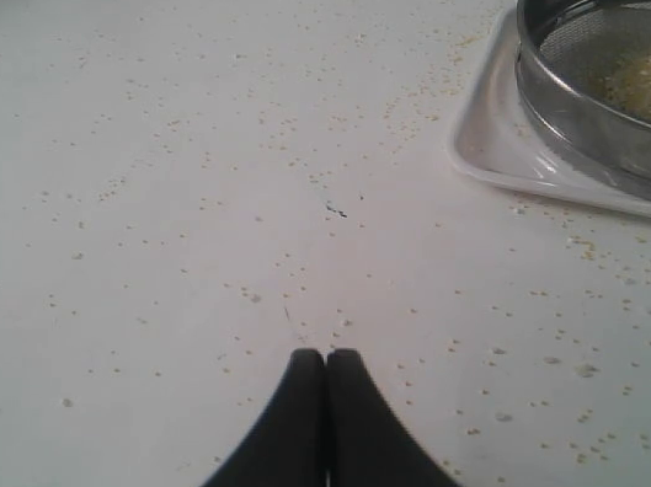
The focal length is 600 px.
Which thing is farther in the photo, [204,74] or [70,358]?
[204,74]

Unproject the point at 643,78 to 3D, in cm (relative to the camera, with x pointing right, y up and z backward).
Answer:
(17.9, 9.4, -34.7)

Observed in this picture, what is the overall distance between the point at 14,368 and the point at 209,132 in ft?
0.59

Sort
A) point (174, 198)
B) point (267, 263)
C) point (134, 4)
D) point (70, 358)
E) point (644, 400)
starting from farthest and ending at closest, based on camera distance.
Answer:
1. point (134, 4)
2. point (174, 198)
3. point (267, 263)
4. point (70, 358)
5. point (644, 400)

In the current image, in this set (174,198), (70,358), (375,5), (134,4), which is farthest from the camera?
(134,4)

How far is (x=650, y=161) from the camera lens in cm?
29.1

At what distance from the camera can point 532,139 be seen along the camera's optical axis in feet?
1.12

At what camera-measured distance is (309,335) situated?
0.28m

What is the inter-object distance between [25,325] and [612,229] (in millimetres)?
289

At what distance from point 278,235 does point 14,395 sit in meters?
0.14

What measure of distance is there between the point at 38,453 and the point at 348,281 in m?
0.15

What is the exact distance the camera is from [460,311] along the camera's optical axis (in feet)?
0.91

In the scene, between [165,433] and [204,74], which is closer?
[165,433]

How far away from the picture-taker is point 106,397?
0.859 feet

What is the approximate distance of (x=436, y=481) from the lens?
7.4 cm

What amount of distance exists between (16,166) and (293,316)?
0.706ft

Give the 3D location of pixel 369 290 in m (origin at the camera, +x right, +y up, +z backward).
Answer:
(0.021, -0.023, -0.289)

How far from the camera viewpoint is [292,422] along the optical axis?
0.09 m

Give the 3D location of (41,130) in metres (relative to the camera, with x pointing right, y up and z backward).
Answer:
(-0.187, 0.074, -0.397)

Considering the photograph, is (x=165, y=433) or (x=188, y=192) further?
(x=188, y=192)

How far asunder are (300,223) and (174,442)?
12.8 centimetres

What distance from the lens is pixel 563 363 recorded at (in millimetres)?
256

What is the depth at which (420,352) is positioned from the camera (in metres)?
0.27
